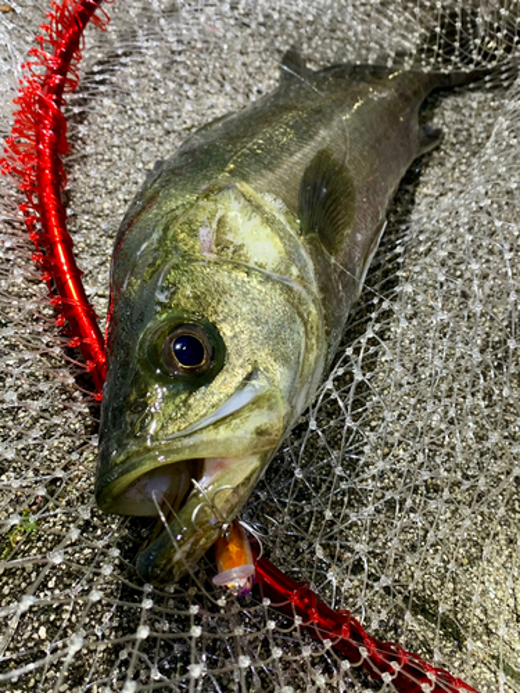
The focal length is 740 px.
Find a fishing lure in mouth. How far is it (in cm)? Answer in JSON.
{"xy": [235, 562], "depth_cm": 29.1}
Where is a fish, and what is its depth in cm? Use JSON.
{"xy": [246, 291], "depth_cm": 30.0}
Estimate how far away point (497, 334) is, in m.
0.40
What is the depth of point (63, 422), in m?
0.34
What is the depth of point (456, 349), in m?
0.37
